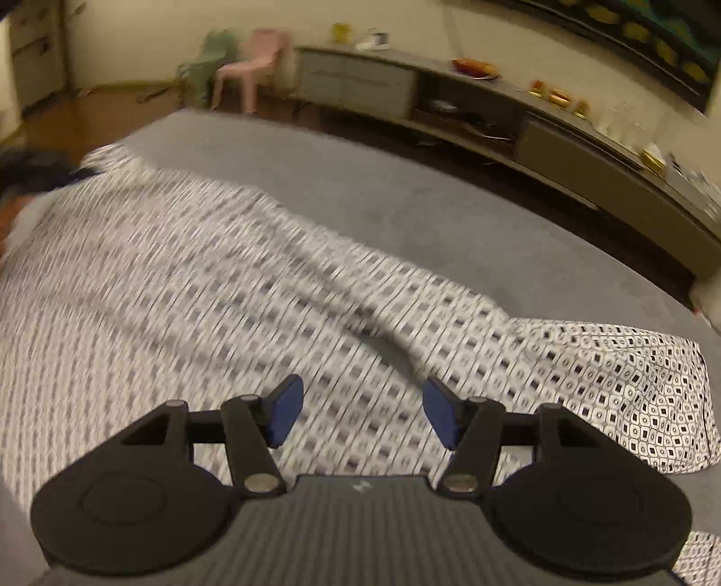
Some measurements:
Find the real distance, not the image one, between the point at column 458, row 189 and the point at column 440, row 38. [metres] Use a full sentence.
A straight line from the point at column 458, row 189 to the point at column 440, row 38 would be 1.500 m long.
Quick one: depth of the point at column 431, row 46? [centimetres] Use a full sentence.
From the viewpoint of this photo, the point at column 431, row 46 is 132.8 cm away.
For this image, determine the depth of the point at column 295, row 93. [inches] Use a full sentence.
The distance between the lens and the point at column 295, row 93 is 60.1 in.
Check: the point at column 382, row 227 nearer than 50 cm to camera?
yep
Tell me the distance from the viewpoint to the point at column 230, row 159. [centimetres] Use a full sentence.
The distance between the lens and the point at column 230, row 159 is 42.1 cm.
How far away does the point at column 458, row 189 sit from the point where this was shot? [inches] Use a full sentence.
The range from the camera to the point at column 458, row 189 is 16.8 in.
